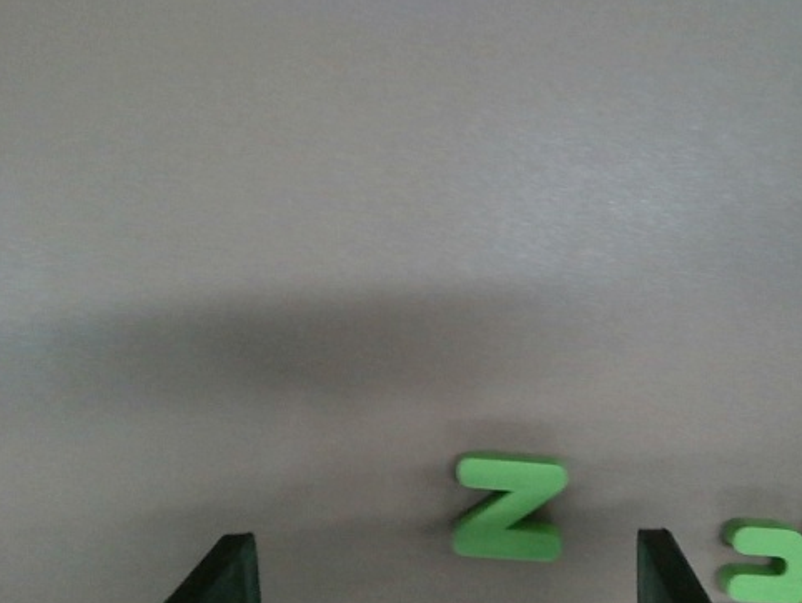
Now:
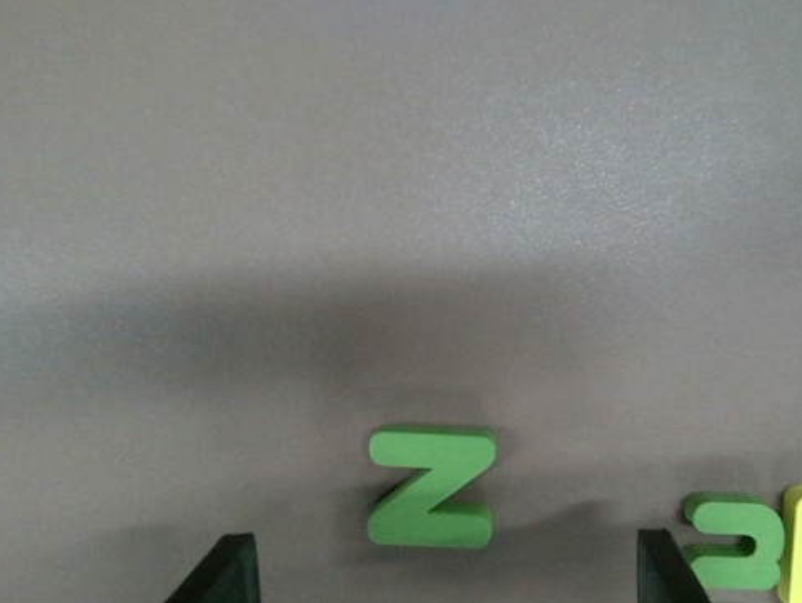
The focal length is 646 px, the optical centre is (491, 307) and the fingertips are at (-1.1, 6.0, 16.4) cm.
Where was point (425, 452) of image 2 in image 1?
[505, 476]
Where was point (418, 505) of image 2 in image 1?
[497, 523]
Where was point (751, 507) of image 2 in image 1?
[782, 532]
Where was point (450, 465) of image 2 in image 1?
[526, 488]
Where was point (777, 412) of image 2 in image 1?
out of view
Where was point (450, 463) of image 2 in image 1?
[526, 487]
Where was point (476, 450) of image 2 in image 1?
[549, 476]
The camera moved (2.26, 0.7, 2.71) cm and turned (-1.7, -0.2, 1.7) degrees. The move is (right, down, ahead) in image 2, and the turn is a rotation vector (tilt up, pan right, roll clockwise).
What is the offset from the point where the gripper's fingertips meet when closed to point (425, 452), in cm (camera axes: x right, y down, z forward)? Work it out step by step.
In image 1: (505, 476)
Lens distortion: small
With the camera's turn undone = (505, 476) rotated by (1.7, 0.2, -1.7) degrees = (512, 455)
Parallax in x = 512 - 425 = 87 px
Pixels from centre = 512 - 491 = 21 px
Depth = (focal length × move right - pixels from centre × move ahead) / parallax = (646 × 2.26 - 21 × 2.71) / 87 = (1459.96 - 56.91) / 87 = 1403.05 / 87 = 16.1 cm
Right of the camera = (x - centre x) × depth / focal length = (425 - 491) × 16.1 / 646 = -1.6 cm
Down from the camera = (y - centre y) × depth / focal length = (452 - 307) × 16.1 / 646 = 3.6 cm
From the fingertips = (right, down, depth) - fingertips = (-1.6, 3.6, 16.1) - (-1.1, 6.0, 16.4) = (-0.5, -2.4, -0.3) cm
Would the fingertips close on that exact spot? no
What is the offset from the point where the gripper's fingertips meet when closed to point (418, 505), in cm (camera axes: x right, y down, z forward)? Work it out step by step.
In image 1: (497, 523)
Lens distortion: small
With the camera's turn undone = (497, 523) rotated by (1.7, 0.2, -1.7) degrees = (505, 502)
Parallax in x = 505 - 418 = 87 px
Pixels from centre = 505 - 491 = 14 px
Depth = (focal length × move right - pixels from centre × move ahead) / parallax = (646 × 2.26 - 14 × 2.71) / 87 = (1459.96 - 37.94) / 87 = 1422.02 / 87 = 16.3 cm
Right of the camera = (x - centre x) × depth / focal length = (418 - 491) × 16.3 / 646 = -1.8 cm
Down from the camera = (y - centre y) × depth / focal length = (505 - 307) × 16.3 / 646 = 5.0 cm
From the fingertips = (right, down, depth) - fingertips = (-1.8, 5.0, 16.3) - (-1.1, 6.0, 16.4) = (-0.7, -1.0, -0.1) cm
Would the fingertips close on that exact spot? yes
